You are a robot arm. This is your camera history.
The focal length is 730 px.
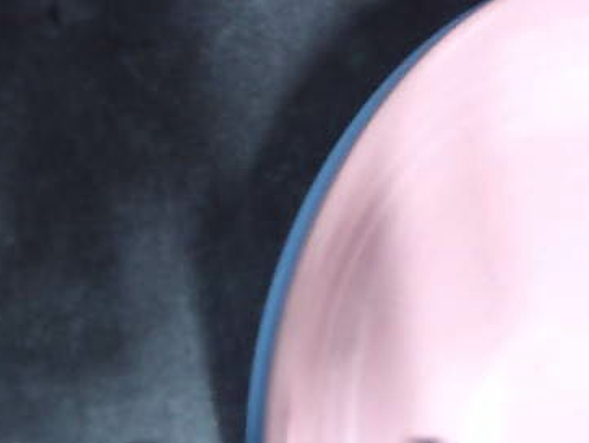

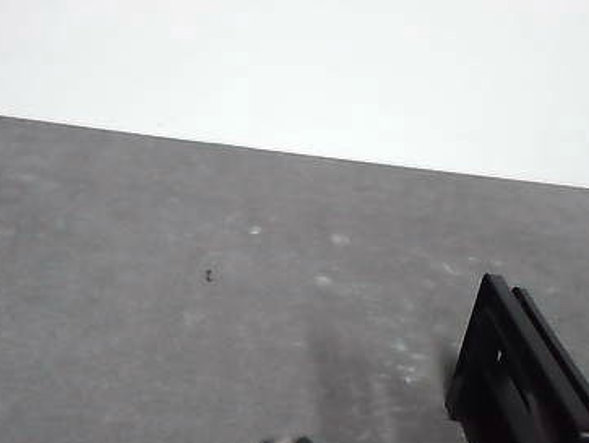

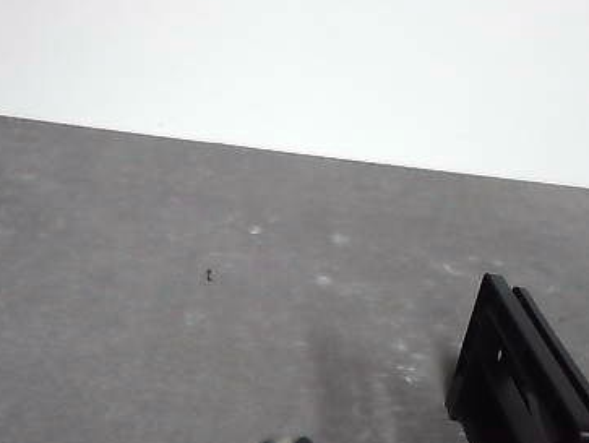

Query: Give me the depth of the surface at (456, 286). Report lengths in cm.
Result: 52.1 centimetres
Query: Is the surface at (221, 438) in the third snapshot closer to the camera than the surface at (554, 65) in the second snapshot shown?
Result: Yes
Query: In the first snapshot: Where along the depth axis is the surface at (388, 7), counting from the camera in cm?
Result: 17.7 centimetres
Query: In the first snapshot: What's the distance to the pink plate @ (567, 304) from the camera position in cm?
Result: 18.5 centimetres
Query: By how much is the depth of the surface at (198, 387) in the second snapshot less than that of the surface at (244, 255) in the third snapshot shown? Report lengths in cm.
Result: 15.0 centimetres
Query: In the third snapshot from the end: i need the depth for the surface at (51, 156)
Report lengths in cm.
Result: 14.5 centimetres
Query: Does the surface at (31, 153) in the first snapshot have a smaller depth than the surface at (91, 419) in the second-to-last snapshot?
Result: Yes
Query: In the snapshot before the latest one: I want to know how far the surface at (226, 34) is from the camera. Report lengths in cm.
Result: 71.1 centimetres
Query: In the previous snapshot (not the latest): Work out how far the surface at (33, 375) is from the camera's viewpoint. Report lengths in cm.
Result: 35.8 centimetres
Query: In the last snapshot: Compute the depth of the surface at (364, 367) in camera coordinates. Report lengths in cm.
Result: 40.7 centimetres
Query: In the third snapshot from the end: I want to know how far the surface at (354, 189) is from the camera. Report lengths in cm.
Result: 15.2 centimetres
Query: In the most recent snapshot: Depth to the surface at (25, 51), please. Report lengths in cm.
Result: 71.3 centimetres
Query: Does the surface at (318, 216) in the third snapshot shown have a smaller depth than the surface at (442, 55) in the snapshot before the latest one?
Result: Yes
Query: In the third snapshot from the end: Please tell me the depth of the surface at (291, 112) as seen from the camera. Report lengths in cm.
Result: 16.6 centimetres
